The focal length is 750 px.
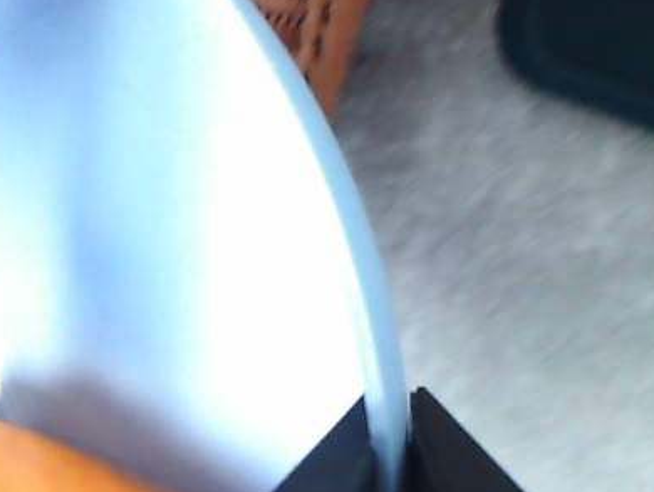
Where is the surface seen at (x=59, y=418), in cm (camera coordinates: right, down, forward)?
(-7.0, 4.5, 20.7)

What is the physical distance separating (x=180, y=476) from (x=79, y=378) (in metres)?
0.043

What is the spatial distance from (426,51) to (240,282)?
16.5 centimetres

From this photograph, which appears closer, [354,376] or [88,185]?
[354,376]

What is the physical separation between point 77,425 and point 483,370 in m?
0.144

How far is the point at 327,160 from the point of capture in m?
0.104

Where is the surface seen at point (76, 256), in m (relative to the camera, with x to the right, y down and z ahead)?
(-0.062, 0.002, 0.194)

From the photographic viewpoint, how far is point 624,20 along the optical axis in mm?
243

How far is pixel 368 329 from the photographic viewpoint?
0.102 m

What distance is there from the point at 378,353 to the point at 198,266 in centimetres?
7.0

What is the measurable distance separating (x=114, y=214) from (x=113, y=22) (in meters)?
0.045

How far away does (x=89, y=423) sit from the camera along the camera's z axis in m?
0.200

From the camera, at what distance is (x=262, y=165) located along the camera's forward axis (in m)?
0.137

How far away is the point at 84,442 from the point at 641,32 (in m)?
0.208

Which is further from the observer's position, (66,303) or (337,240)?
(66,303)

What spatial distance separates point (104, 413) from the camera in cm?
19.6

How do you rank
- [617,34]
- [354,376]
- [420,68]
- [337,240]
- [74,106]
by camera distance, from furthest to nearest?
[420,68], [617,34], [74,106], [354,376], [337,240]

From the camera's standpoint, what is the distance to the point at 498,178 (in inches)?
10.73

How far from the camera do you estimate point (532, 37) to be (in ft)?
0.857

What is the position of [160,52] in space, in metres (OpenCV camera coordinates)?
(-0.032, -0.037, 0.148)

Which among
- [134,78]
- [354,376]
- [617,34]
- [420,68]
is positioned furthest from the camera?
[420,68]

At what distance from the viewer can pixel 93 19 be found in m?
0.161

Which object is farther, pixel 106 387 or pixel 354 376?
pixel 106 387
